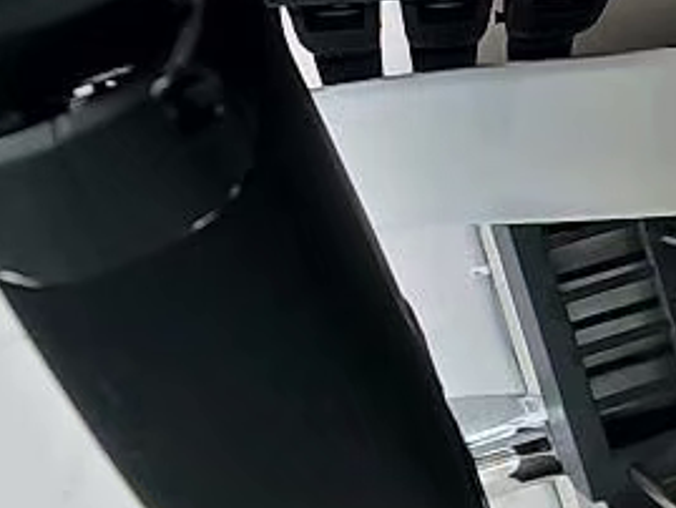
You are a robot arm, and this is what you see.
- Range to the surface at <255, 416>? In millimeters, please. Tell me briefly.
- The distance between the lens and the surface at <255, 416> is 65 mm.
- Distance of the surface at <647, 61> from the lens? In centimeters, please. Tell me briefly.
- Looking through the camera, the surface at <647, 61> is about 12.3 cm away.
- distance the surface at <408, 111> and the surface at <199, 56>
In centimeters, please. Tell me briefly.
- The surface at <199, 56> lies at a distance from the surface at <408, 111> of about 7.7 cm.
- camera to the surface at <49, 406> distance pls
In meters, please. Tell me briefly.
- From the viewpoint of this photo, the surface at <49, 406> is 0.538 m away.
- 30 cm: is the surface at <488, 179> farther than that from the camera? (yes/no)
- no
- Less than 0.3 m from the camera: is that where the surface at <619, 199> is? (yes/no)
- yes
